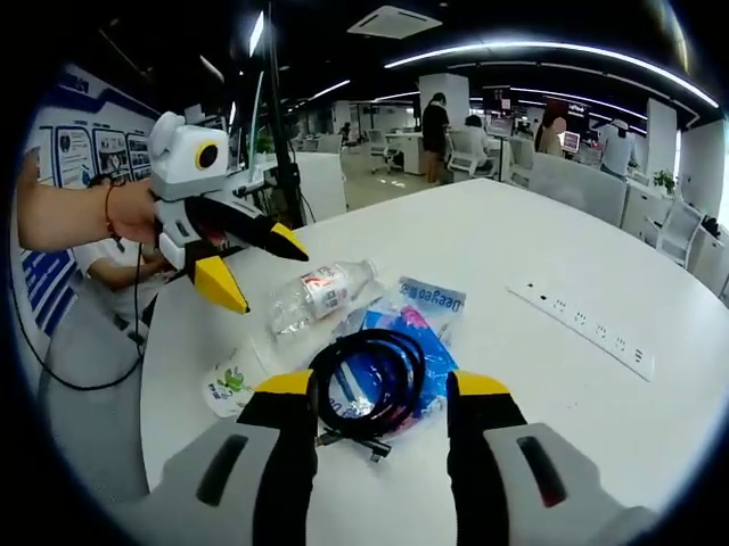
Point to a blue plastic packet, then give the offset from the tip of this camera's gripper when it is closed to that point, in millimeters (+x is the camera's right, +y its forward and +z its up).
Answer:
(426, 324), offset (43, 131, -10)

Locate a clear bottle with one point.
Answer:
[319,292]

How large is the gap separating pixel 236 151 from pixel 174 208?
126.3cm

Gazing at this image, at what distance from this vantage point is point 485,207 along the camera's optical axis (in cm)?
61.7

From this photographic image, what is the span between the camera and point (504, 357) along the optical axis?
9.23 inches

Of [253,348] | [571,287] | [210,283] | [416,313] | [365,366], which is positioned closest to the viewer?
[210,283]

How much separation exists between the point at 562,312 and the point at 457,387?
0.303m

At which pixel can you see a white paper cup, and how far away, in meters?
(227, 387), 0.169 meters

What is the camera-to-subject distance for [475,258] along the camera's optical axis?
408mm

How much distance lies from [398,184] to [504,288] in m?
3.520

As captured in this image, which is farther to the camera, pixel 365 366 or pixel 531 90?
pixel 531 90

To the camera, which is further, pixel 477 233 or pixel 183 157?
pixel 477 233

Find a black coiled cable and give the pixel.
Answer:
(366, 381)

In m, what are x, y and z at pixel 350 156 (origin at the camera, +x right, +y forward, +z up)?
(-0.592, 4.871, 2.404)

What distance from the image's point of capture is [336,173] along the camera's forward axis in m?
1.996

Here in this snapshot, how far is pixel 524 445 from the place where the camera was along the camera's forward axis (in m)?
0.044

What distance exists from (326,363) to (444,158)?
349.5 cm

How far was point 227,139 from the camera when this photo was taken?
0.172 meters

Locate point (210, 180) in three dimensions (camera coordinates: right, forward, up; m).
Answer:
(-0.161, 0.180, 0.083)

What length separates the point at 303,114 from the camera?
15.775 ft

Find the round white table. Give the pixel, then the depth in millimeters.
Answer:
(489, 250), 428 millimeters

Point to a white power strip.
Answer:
[581,324]

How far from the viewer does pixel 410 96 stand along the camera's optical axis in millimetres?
4881
